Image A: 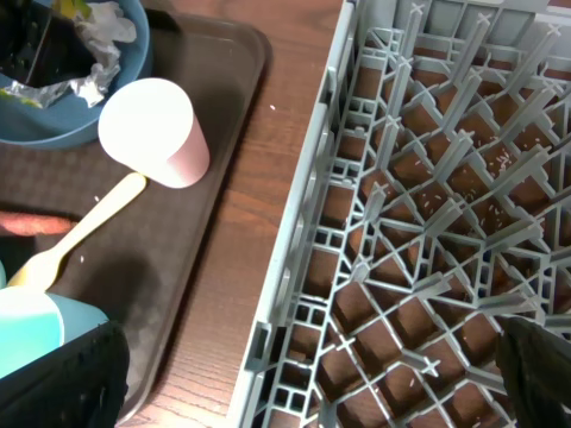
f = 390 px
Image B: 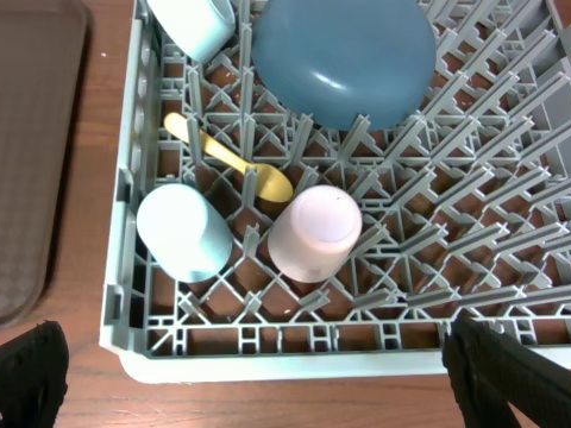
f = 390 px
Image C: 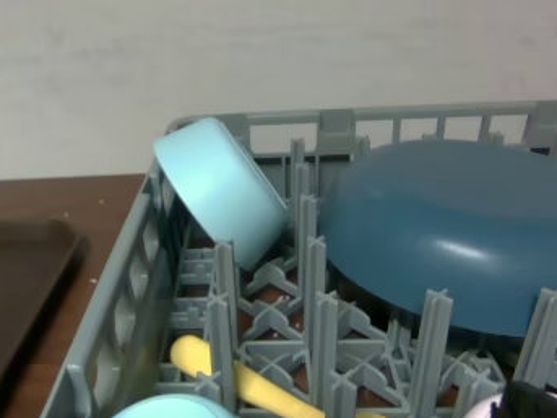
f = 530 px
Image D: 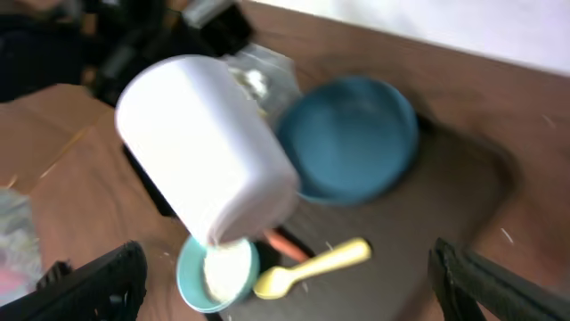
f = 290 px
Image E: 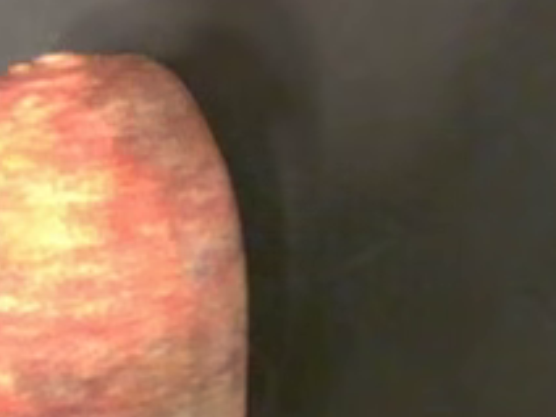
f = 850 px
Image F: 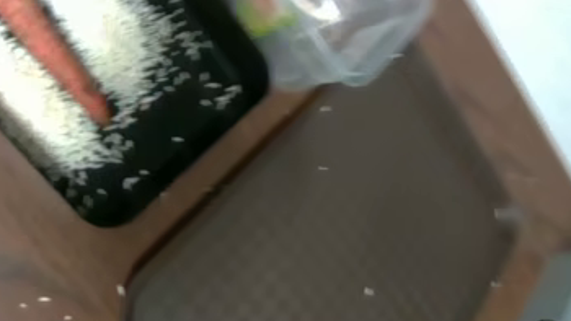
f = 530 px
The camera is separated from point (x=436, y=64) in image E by 9.8 cm.
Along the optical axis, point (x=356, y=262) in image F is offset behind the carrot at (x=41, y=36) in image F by 13.4 cm.
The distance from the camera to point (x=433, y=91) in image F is 58.1 cm.
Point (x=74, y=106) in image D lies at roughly 77.0 cm from the camera.
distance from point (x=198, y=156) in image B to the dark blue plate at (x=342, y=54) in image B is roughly 17.1 cm
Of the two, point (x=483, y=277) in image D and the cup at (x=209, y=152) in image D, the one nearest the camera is point (x=483, y=277) in image D.
